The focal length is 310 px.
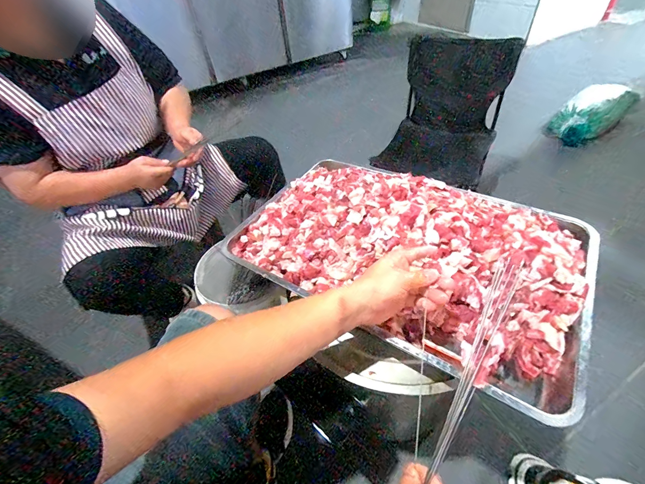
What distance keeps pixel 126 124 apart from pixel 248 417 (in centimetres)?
73.6

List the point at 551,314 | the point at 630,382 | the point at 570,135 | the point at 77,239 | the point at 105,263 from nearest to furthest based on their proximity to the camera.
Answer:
the point at 551,314, the point at 77,239, the point at 105,263, the point at 630,382, the point at 570,135

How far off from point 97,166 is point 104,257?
24.0 cm

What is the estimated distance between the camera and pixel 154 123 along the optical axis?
0.819m

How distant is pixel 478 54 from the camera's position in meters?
1.059

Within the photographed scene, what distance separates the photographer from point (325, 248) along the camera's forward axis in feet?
1.743

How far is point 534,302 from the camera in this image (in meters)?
0.471

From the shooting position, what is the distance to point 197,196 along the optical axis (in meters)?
0.885

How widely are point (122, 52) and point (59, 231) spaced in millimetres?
448

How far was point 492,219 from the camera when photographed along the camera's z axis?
1.696ft

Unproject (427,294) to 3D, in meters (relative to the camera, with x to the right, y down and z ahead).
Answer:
(0.140, 0.070, 0.412)

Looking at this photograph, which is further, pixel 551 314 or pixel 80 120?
pixel 80 120

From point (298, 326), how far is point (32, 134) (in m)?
0.790

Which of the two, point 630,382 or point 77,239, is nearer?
point 77,239

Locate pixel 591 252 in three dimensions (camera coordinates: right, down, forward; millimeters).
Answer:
(446, 17, 513)

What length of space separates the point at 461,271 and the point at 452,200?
123 mm

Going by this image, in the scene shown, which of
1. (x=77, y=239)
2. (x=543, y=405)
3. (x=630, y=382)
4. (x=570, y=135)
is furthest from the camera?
(x=570, y=135)

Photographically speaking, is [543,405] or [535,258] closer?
[543,405]

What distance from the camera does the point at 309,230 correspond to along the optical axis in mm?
572

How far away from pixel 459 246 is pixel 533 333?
0.510 feet

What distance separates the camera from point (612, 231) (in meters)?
1.349

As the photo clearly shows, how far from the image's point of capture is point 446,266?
1.580 feet

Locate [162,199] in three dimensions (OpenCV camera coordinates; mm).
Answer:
(-434, -115, 838)
